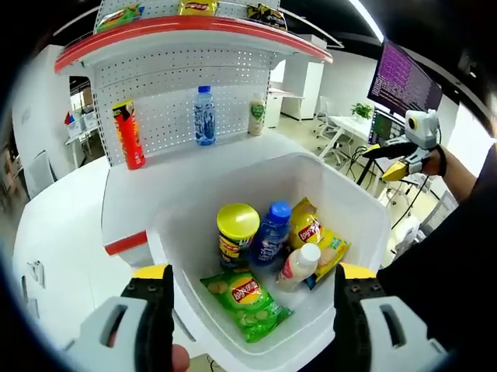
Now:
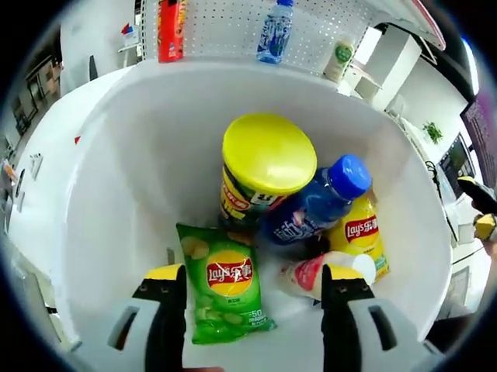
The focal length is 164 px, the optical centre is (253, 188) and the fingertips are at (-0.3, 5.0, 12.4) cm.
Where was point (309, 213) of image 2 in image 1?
[269, 238]
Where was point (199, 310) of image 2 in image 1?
[240, 321]
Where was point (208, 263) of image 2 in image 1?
[231, 291]
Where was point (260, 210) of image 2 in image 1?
[244, 248]
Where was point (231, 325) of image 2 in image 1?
[264, 321]
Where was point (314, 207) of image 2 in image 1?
[269, 234]
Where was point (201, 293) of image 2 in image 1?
[235, 310]
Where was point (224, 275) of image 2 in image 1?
[243, 292]
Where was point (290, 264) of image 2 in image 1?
[279, 272]
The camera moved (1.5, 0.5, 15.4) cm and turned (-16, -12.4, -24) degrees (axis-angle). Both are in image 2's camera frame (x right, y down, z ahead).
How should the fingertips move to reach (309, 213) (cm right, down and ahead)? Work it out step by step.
Match in image 1: (269, 238)
Lens distortion: too large to triangulate
Depth by eye: about 16.0 cm
Right of the camera: about 5.7 cm
Down from the camera: about 2.6 cm
From the fingertips = (right, down, depth) - fingertips = (5.7, 2.6, 16.0) - (-0.3, 5.0, 12.4) = (6.0, -2.4, 3.6) cm
Would closing now pinch that exact spot? no
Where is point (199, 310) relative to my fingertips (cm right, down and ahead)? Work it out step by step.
Match in image 1: (240, 321)
Lens distortion: too large to triangulate
Depth by eye: about 16.8 cm
Right of the camera: about -7.4 cm
Down from the camera: about 16.7 cm
From the fingertips = (right, down, depth) - fingertips = (-7.4, 16.7, 16.8) - (-0.3, 5.0, 12.4) = (-7.1, 11.7, 4.4) cm
Would closing now pinch that exact spot? no
